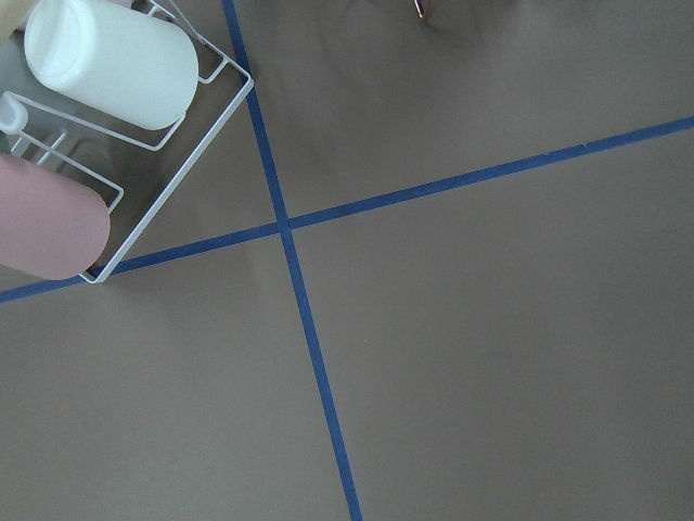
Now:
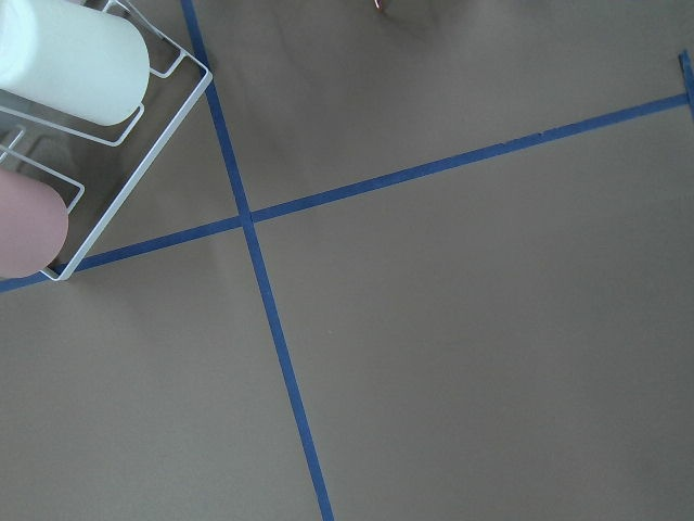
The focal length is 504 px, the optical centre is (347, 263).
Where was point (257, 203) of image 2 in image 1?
[295, 210]
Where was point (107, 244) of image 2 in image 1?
[144, 248]
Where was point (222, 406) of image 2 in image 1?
[255, 414]
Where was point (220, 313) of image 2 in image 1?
[255, 319]
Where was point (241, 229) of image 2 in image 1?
[278, 235]
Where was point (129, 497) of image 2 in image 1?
[158, 504]
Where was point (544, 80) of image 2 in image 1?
[588, 92]
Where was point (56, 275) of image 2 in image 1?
[93, 277]
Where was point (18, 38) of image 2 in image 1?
[75, 40]
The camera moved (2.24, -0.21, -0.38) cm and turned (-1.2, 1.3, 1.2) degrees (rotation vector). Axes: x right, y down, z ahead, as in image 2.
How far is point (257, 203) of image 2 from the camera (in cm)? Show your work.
Same point in image 1: (295, 210)
Lens distortion: small
With the camera's turn undone = (295, 210) rotated by (1.2, -1.3, -1.2) degrees = (282, 200)
Disparity in x = 282 - 257 = 25 px
Pixels from centre = 282 - 347 = -65 px
Depth = (focal length · move right - pixels from centre · move ahead) / disparity = (504 · 2.24 - (-65) · (-0.38)) / 25 = (1128.96 - 24.7) / 25 = 1104.26 / 25 = 44.2 cm
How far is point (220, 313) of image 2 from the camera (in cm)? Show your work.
Same point in image 1: (255, 319)
Lens distortion: small
With the camera's turn undone = (255, 319) rotated by (1.2, -1.3, -1.2) degrees = (244, 311)
Disparity in x = 244 - 220 = 24 px
Pixels from centre = 244 - 347 = -103 px
Depth = (focal length · move right - pixels from centre · move ahead) / disparity = (504 · 2.24 - (-103) · (-0.38)) / 24 = (1128.96 - 39.14) / 24 = 1089.82 / 24 = 45.4 cm
